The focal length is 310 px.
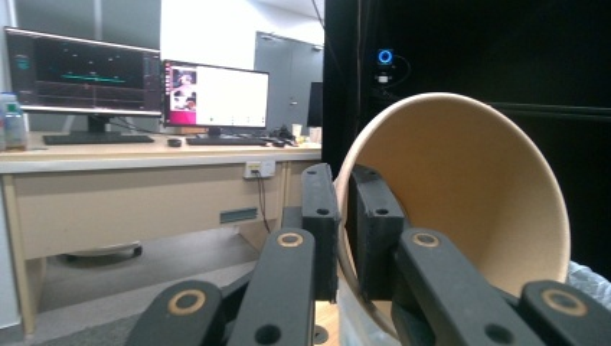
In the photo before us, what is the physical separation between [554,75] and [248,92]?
4.842ft

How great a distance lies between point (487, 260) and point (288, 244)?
0.415ft

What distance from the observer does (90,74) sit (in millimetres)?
1480

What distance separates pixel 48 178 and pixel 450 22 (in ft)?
5.57

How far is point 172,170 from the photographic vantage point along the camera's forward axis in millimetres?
1422

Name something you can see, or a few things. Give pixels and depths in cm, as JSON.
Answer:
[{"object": "desk", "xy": [143, 154], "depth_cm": 134.3}, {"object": "cup", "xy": [469, 188], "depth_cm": 16.6}]

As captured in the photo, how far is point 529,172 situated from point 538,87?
1163mm

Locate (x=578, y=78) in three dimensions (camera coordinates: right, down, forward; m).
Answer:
(0.836, -0.290, 0.952)

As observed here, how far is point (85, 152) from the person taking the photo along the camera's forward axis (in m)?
1.27

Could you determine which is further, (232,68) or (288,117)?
(288,117)

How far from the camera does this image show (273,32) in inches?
175.93

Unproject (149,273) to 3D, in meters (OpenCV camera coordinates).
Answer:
(-0.866, 0.552, 1.717)

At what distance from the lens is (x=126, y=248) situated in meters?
1.85

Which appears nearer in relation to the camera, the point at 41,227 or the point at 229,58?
the point at 41,227

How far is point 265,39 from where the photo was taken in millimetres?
4504

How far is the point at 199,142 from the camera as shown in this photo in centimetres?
169.6

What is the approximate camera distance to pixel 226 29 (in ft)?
13.34
